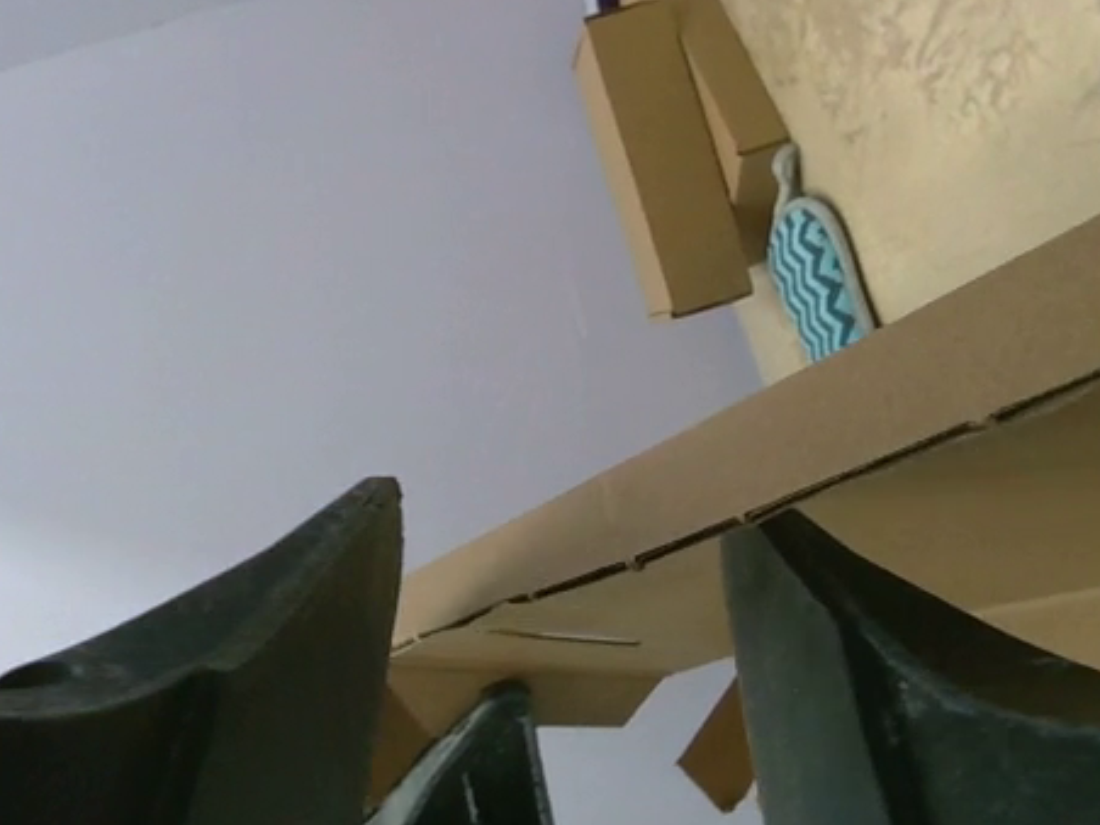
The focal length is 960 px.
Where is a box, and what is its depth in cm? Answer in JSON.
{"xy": [631, 74], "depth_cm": 55.1}
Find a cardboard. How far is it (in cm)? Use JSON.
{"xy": [1079, 446], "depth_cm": 12.5}
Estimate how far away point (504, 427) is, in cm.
77.8
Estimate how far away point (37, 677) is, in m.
0.073
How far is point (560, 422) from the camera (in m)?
0.779
